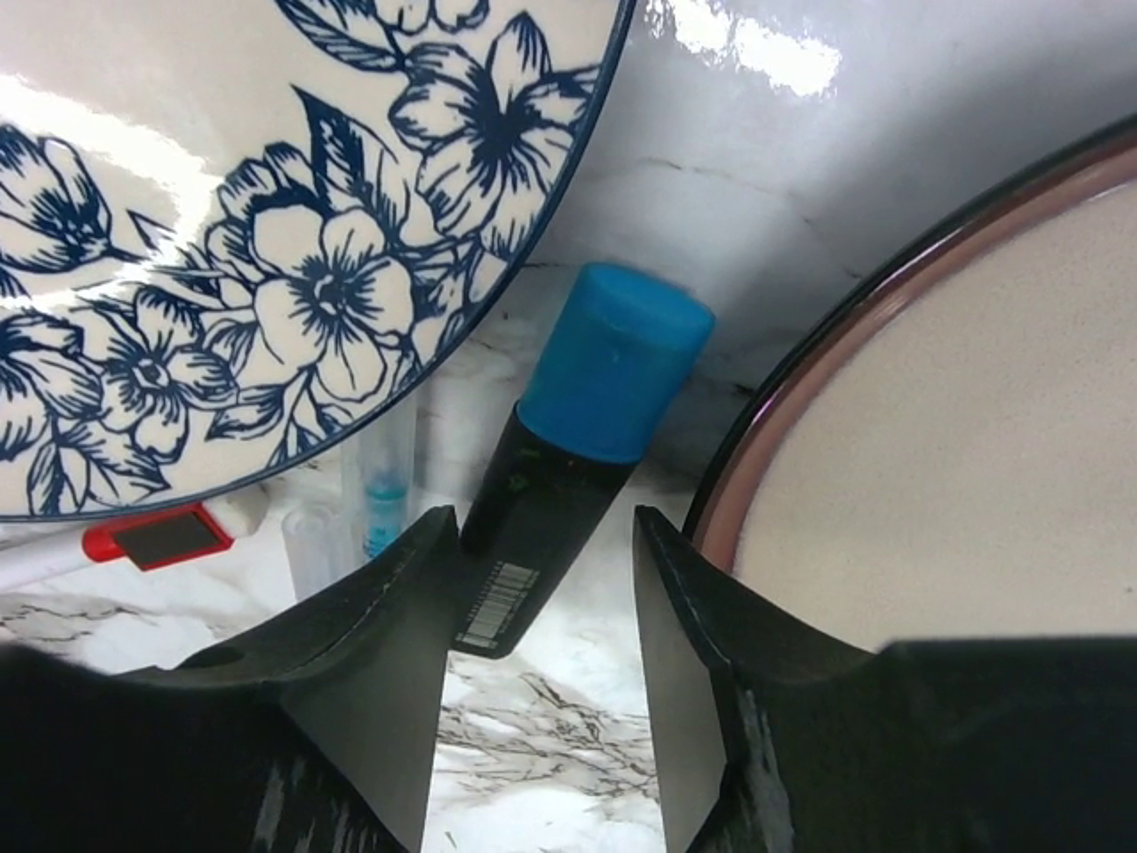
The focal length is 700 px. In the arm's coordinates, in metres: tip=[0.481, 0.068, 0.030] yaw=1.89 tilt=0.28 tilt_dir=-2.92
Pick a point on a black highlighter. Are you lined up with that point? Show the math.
Black highlighter: at (629, 336)
Where the gripper would land: (544, 522)
Offset right in the image ≈ 0.015 m
Offset up in the image ≈ 0.046 m
Image right, in the arm's axes = (cos(yaw), sin(yaw)) = (cos(1.89), sin(1.89)) = (-0.314, 0.949)
Image up, in the arm's axes = (-sin(yaw), cos(yaw)) = (-0.949, -0.314)
Move = offset right * image right + offset up * image up = 0.015 * (-0.314, 0.949) + 0.046 * (-0.949, -0.314) = (-0.048, 0.000) m
Target = tip + move = (0.481, 0.068) + (-0.048, 0.000) = (0.433, 0.068) m
Length of the move = sqrt((-0.048)^2 + 0.000^2) = 0.048 m
Lined up (within 0.02 m)? 0.048 >= 0.02, so no
